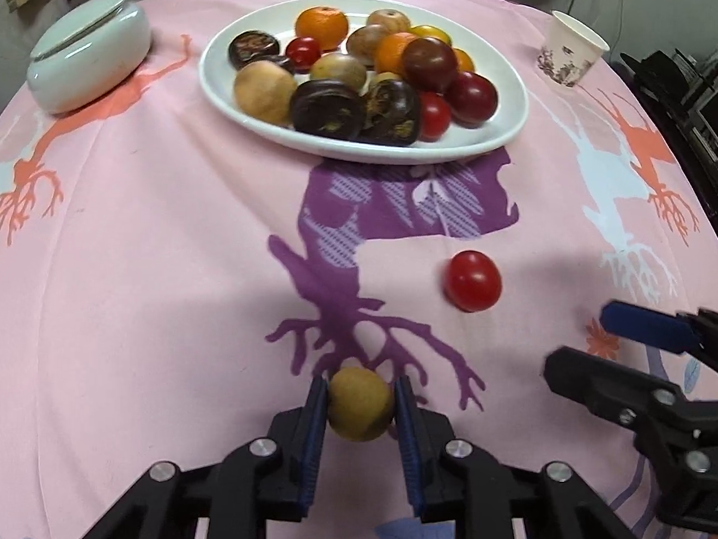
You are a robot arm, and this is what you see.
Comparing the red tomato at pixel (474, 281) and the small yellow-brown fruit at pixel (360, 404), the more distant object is the red tomato.
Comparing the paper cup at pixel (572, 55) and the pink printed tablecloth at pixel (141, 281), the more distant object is the paper cup.
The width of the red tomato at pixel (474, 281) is 3.1 centimeters.
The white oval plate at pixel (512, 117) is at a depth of 19.9 centimeters.
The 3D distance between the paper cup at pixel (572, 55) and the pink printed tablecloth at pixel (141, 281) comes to 42.4 centimeters.
